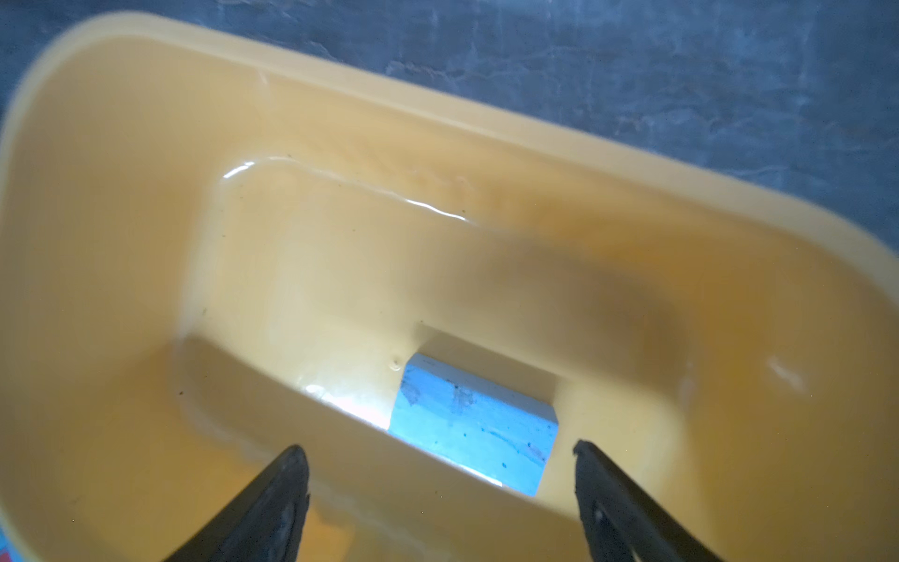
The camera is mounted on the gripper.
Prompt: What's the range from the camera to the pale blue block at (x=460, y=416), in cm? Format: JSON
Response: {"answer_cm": 11.9}

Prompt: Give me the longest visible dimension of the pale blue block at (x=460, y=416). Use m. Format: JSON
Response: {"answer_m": 0.059}

